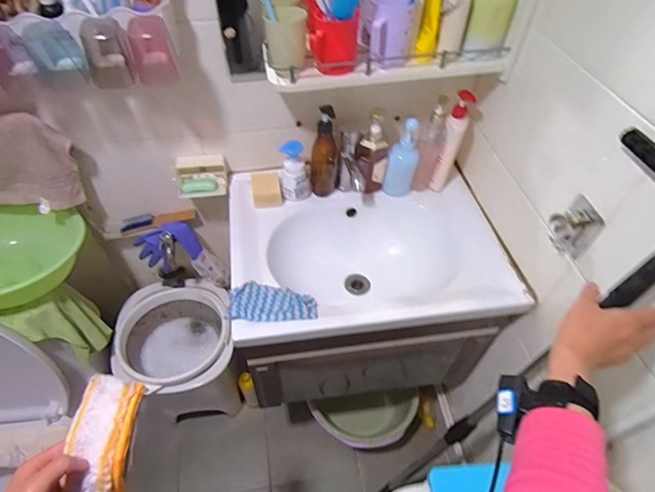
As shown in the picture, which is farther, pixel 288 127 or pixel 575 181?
pixel 288 127

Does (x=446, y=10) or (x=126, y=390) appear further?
(x=446, y=10)

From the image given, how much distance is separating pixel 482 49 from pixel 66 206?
995mm

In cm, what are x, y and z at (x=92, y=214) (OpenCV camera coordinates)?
(-65.7, -8.8, 110.2)

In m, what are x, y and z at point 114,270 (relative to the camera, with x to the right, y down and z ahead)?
(-0.655, 0.075, 1.212)

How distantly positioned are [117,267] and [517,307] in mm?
1092

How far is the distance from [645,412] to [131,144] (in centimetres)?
110.7

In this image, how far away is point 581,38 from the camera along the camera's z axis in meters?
0.691

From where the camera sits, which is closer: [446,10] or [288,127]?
[446,10]

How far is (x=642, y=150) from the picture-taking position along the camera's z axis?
564 millimetres

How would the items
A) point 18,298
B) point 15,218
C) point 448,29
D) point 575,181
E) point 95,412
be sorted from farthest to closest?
point 15,218
point 18,298
point 448,29
point 575,181
point 95,412

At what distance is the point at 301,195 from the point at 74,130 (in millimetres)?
543

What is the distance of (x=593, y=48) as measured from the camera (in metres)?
0.673

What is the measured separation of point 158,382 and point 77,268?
403 millimetres

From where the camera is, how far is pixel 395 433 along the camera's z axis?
1303mm

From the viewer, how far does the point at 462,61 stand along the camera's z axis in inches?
33.17

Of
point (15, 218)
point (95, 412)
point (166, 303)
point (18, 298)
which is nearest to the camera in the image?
point (95, 412)

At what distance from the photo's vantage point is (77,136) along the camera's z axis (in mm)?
905

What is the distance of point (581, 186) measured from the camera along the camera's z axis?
0.708m

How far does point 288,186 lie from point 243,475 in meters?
1.024

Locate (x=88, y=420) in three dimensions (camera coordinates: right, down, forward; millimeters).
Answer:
(-262, 191, 432)

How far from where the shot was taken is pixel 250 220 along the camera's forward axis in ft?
3.178

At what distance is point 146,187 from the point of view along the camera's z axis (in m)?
1.073
